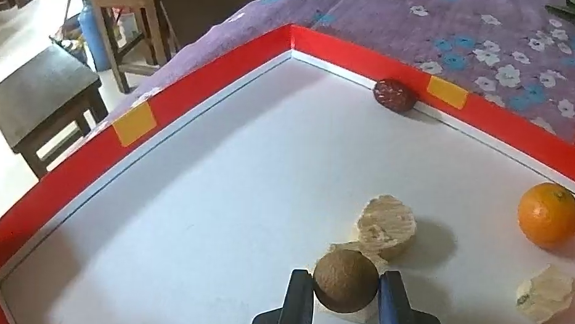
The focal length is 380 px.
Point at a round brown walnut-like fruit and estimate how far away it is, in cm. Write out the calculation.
Pixel: (346, 279)
Edges: (321, 257), (367, 303)
Span in pixels = sqrt((367 - 321)^2 + (303 - 257)^2) = 65 px
Actual span: about 2.1 cm
Depth = focal length * actual span / span in pixels = 380 * 2.1 / 65 = 12.3 cm
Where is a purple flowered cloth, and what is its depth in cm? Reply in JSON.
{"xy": [487, 33], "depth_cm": 33.4}
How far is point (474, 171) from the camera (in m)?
0.210
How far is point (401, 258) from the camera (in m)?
0.169
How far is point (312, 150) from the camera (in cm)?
21.1
